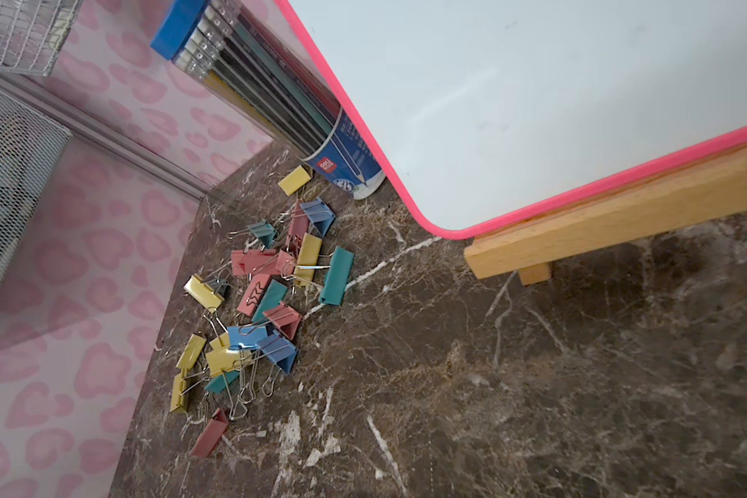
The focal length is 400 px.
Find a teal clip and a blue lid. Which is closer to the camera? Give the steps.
Teal clip: at (343, 256), depth ≈ 38.9 cm
Blue lid: at (186, 11), depth ≈ 26.6 cm
Compare the depths: 26.6 < 38.9
Closer: blue lid
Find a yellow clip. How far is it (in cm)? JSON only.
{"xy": [198, 288], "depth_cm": 54.6}
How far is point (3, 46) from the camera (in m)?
0.41
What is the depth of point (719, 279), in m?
0.19
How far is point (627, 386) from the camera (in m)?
0.20
